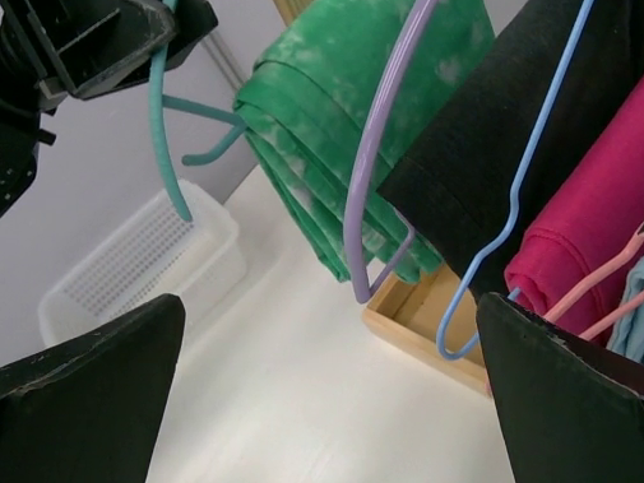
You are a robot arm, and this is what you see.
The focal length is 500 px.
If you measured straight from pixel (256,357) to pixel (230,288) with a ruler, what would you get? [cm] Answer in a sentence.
Pixel (256,357) and pixel (230,288) sit about 14.9cm from each other.

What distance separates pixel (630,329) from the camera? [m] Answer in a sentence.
Pixel (630,329) sits 0.270m from the camera.

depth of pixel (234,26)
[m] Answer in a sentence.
Measured from the camera, pixel (234,26) is 0.919m away.

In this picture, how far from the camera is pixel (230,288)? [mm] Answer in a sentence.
Pixel (230,288) sits 850mm from the camera.

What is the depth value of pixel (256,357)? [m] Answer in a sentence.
Measured from the camera, pixel (256,357) is 0.749m away.

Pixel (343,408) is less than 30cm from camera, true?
Nope.

